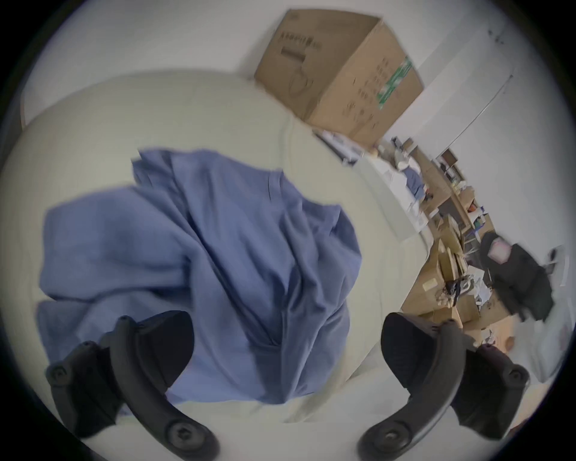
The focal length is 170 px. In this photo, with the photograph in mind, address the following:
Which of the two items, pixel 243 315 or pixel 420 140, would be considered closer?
pixel 243 315

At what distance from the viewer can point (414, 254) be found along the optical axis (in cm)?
43.7

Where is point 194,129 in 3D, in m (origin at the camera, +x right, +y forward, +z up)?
(-0.191, 0.272, 0.207)

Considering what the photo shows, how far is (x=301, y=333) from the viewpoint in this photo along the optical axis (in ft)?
0.50

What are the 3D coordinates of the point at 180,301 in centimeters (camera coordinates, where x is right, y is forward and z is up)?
(-10.1, 13.0, -6.6)

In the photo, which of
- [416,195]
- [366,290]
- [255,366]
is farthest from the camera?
[416,195]

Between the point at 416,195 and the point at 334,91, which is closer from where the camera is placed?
the point at 334,91

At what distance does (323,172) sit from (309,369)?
38.8 centimetres

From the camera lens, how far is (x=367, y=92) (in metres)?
0.45

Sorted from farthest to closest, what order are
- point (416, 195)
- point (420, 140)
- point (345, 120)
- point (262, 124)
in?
point (420, 140), point (416, 195), point (345, 120), point (262, 124)

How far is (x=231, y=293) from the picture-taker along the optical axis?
162 millimetres

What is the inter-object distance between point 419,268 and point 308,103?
659 mm

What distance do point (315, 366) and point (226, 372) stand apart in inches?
3.77

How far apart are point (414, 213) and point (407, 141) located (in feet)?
7.69

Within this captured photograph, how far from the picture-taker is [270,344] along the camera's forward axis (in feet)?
0.51

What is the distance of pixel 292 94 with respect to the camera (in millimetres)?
527

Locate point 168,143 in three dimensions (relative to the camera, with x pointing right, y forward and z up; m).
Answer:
(-0.211, 0.226, 0.154)

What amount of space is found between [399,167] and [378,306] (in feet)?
2.47

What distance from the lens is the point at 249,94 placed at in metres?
0.50

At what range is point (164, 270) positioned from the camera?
136 millimetres

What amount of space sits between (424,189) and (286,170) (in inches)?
35.80

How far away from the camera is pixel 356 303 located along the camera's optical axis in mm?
245

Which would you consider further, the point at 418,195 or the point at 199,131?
the point at 418,195
